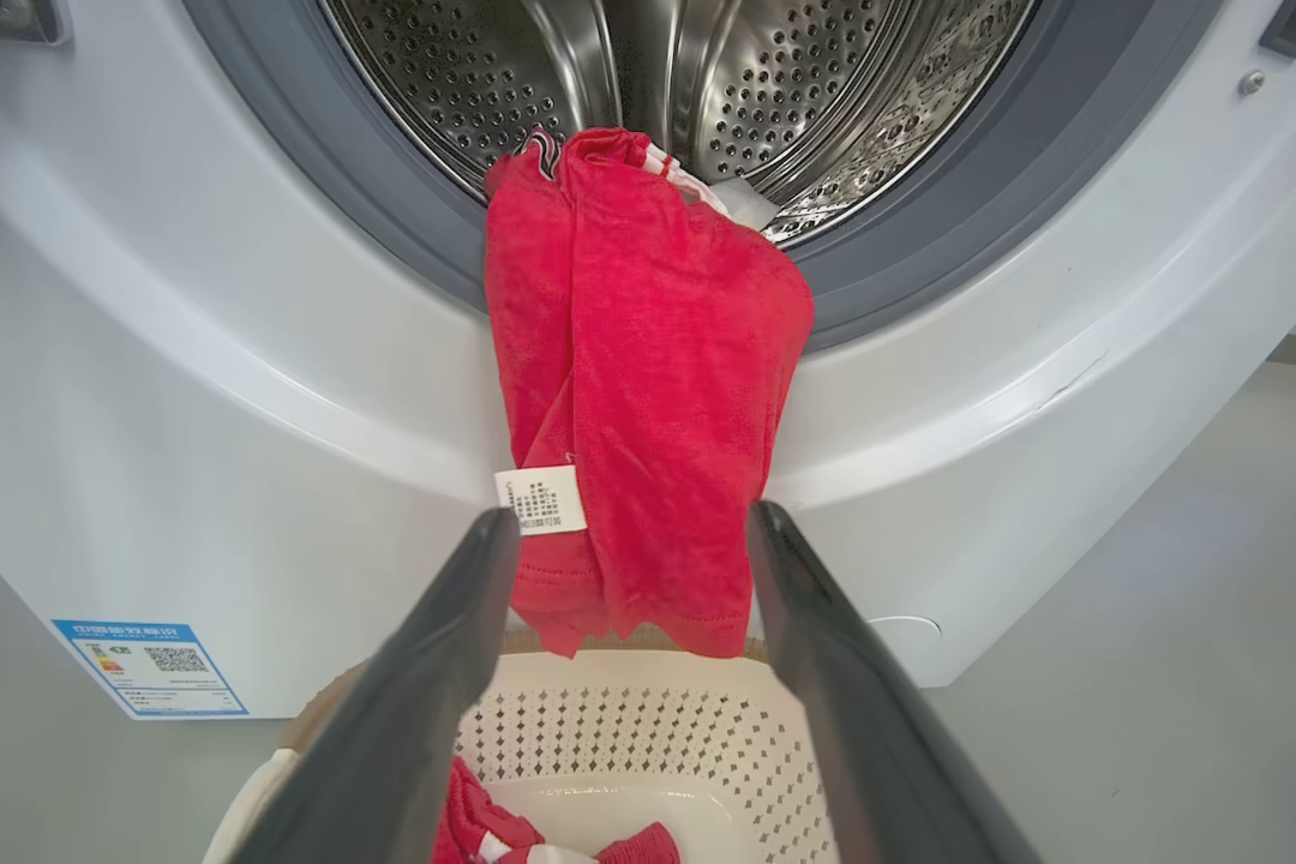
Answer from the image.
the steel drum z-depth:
480 millimetres
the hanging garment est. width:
100 millimetres
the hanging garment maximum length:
205 millimetres
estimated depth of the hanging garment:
193 millimetres
